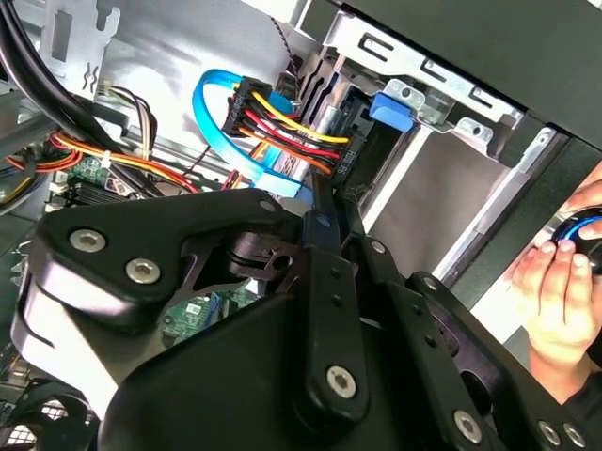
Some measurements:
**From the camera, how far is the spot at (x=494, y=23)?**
12.1 cm

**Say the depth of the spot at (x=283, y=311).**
8.4 cm

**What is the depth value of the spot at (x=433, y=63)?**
12.9 cm

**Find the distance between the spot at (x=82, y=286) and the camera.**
6.6 cm

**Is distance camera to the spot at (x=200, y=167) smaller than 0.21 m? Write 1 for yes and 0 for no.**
0

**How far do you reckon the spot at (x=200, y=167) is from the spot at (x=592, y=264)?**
36.2 cm

